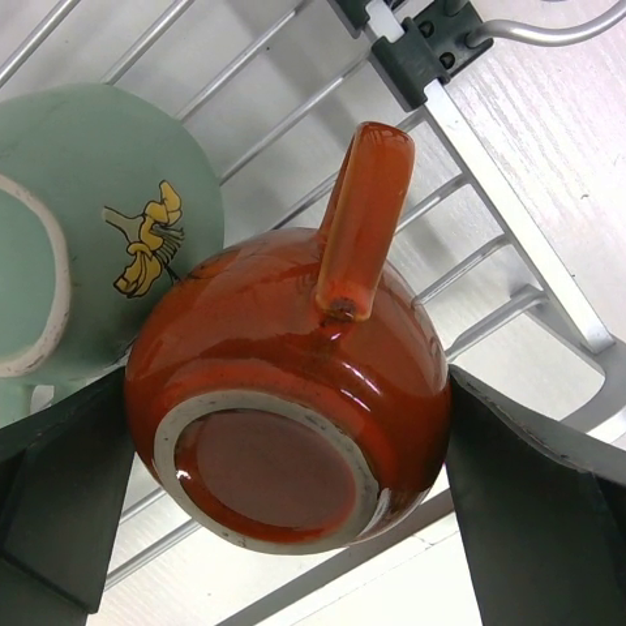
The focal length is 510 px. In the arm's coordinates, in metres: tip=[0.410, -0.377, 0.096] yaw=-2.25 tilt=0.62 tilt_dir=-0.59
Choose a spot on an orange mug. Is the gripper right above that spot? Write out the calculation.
Orange mug: at (287, 397)
Going straight down, the gripper lands at: (287, 379)
Error right in the picture ≈ 0.004 m
Error up in the picture ≈ 0.017 m, after correcting for the viewing angle (in raw pixels, the point is below the landing spot)
Picture right, in the arm's axes = (cos(yaw), sin(yaw)) = (cos(-2.25), sin(-2.25)) = (-0.628, -0.778)
Picture up, in the arm's axes = (-sin(yaw), cos(yaw)) = (0.778, -0.628)
Move = error right * picture right + error up * picture up = 0.004 * (-0.628, -0.778) + 0.017 * (0.778, -0.628) = (0.011, -0.014) m
New position = tip + move = (0.410, -0.377) + (0.011, -0.014) = (0.421, -0.391) m
Distance to move = sqrt(0.011^2 + (-0.014)^2) = 0.018 m
Lined up (within 0.02 m)? 0.018 < 0.02, so yes
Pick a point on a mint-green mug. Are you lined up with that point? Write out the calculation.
Mint-green mug: at (52, 221)
Going straight down, the gripper lands at: (287, 379)
Error right in the picture ≈ -0.048 m
Error up in the picture ≈ 0.049 m
Picture right, in the arm's axes = (cos(yaw), sin(yaw)) = (cos(-2.25), sin(-2.25)) = (-0.628, -0.778)
Picture up, in the arm's axes = (-sin(yaw), cos(yaw)) = (0.778, -0.628)
Move = error right * picture right + error up * picture up = -0.048 * (-0.628, -0.778) + 0.049 * (0.778, -0.628) = (0.068, 0.007) m
New position = tip + move = (0.410, -0.377) + (0.068, 0.007) = (0.478, -0.370) m
Distance to move = sqrt(0.068^2 + 0.007^2) = 0.068 m
Lined up (within 0.02 m)? 0.068 >= 0.02, so no
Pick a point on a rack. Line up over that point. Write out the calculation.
Rack: at (552, 299)
Going straight down, the gripper lands at: (287, 379)
Error right in the picture ≈ 0.076 m
Error up in the picture ≈ 0.023 m
Picture right, in the arm's axes = (cos(yaw), sin(yaw)) = (cos(-2.25), sin(-2.25)) = (-0.628, -0.778)
Picture up, in the arm's axes = (-sin(yaw), cos(yaw)) = (0.778, -0.628)
Move = error right * picture right + error up * picture up = 0.076 * (-0.628, -0.778) + 0.023 * (0.778, -0.628) = (-0.030, -0.074) m
New position = tip + move = (0.410, -0.377) + (-0.030, -0.074) = (0.380, -0.451) m
Distance to move = sqrt((-0.030)^2 + (-0.074)^2) = 0.080 m
Lined up to begin with (within 0.02 m)? 0.080 >= 0.02, so no
